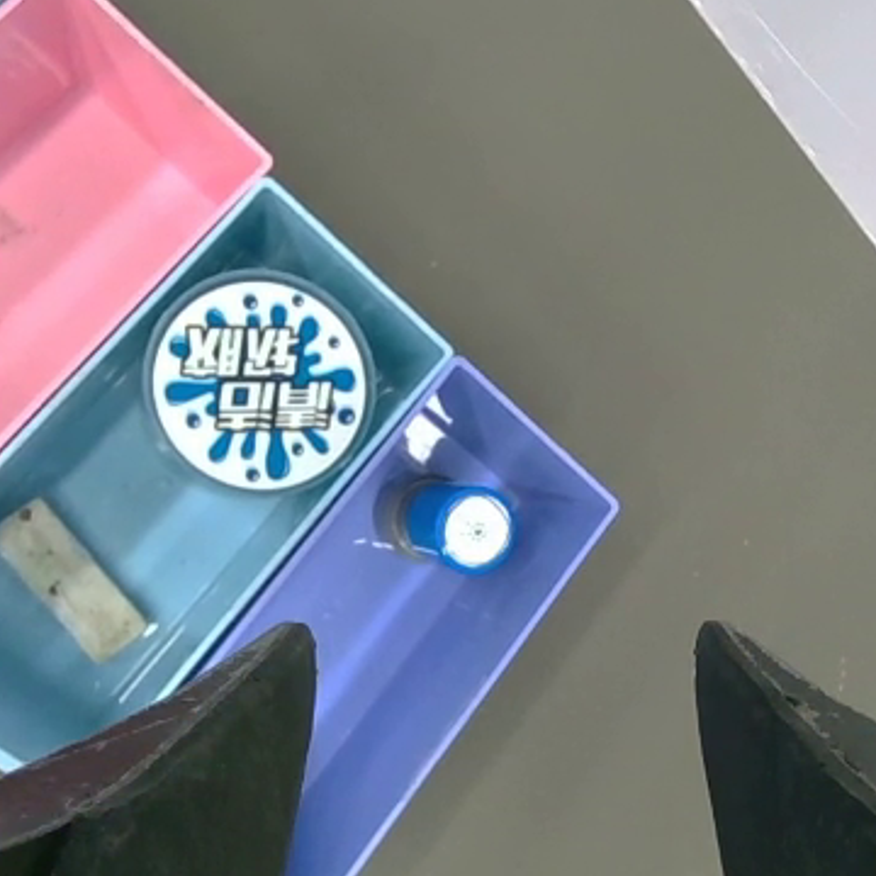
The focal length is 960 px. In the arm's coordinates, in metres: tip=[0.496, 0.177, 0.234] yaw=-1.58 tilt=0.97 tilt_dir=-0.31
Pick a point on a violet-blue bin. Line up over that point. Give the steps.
Violet-blue bin: pixel (417, 638)
Spot straight below the gripper: (281, 591)
Gap right in the image ≈ 0.050 m
Gap up in the image ≈ -0.019 m
Image right, in the arm's axes = (cos(yaw), sin(yaw)) = (cos(-1.58), sin(-1.58)) = (-0.009, -1.000)
Image up, in the arm's axes = (-sin(yaw), cos(yaw)) = (1.000, -0.009)
Move = gap right * image right + gap up * image up = 0.050 * (-0.009, -1.000) + (-0.019) * (1.000, -0.009) = (-0.019, -0.050) m
Target = tip + move = (0.496, 0.177) + (-0.019, -0.050) = (0.477, 0.127) m
Length of the move = sqrt((-0.019)^2 + (-0.050)^2) = 0.053 m
Lined up before moving (within 0.02 m)? 0.053 >= 0.02, so no
